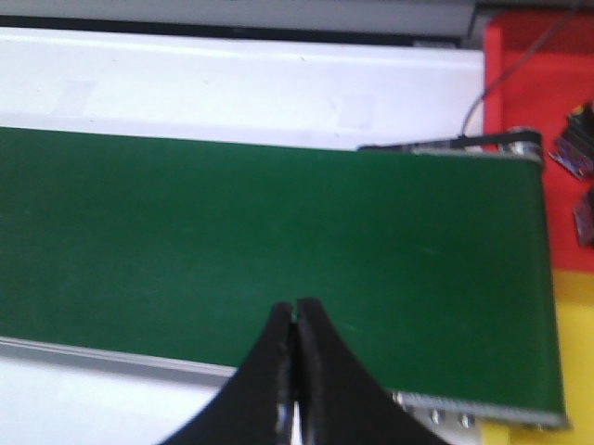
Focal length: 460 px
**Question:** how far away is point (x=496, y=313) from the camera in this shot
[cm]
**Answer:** 23.5 cm.

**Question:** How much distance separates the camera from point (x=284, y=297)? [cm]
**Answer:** 25.2 cm.

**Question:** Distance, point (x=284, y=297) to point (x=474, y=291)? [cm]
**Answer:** 10.1 cm.

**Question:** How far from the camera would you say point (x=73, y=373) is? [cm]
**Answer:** 31.5 cm.

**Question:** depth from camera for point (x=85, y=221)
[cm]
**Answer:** 29.2 cm.

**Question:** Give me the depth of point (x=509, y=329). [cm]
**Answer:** 23.0 cm.

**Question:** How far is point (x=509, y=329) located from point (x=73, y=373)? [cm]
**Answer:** 27.6 cm.

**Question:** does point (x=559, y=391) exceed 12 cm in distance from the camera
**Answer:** Yes.

